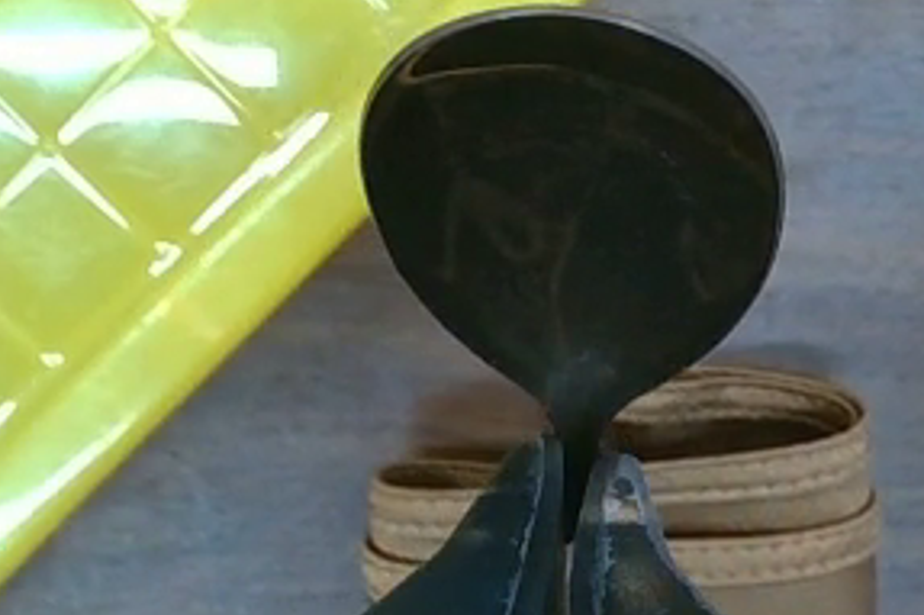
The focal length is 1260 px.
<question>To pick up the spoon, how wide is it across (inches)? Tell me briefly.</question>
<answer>Close to 1.6 inches.</answer>
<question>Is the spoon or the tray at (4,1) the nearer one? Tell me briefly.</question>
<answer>Looks like the spoon.</answer>
